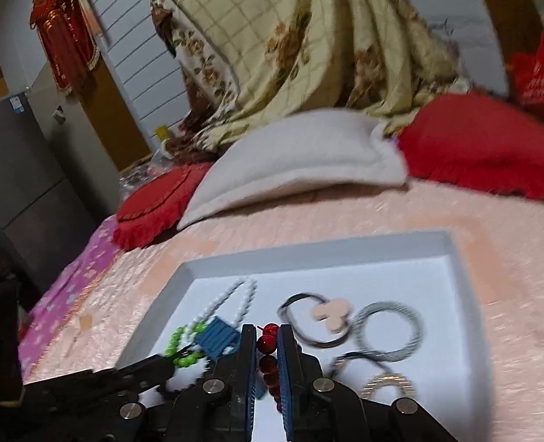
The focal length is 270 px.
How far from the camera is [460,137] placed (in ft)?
1.102

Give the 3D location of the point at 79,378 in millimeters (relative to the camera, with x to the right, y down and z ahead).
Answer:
(-147, 112, 137)

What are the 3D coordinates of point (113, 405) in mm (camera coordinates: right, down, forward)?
(-90, 99, 104)

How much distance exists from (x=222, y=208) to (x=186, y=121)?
2.476ft

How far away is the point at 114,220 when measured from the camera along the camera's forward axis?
877mm

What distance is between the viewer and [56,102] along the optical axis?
4.082ft

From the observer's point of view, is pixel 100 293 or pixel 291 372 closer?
pixel 291 372

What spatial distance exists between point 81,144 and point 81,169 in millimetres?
207

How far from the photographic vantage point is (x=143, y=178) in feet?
3.379

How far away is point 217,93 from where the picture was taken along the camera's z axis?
1.011m

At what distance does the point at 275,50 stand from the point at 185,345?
3.064 ft

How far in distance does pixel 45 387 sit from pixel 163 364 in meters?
0.102

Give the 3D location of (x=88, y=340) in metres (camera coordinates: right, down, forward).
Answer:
(-0.304, 0.184, 0.335)

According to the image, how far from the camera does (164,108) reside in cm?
120.1

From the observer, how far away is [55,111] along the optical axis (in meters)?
1.272

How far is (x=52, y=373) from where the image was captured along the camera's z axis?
28.9 cm

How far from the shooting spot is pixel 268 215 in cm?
44.8

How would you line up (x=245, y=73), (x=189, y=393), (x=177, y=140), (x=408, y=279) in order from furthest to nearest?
(x=177, y=140) → (x=245, y=73) → (x=408, y=279) → (x=189, y=393)

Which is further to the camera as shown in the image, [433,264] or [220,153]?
[220,153]

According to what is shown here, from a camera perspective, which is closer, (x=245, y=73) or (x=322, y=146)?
(x=322, y=146)

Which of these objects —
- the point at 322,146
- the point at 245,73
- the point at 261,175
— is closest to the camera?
the point at 322,146

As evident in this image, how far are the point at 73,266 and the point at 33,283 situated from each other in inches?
25.13

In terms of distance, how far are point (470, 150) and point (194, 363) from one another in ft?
1.526
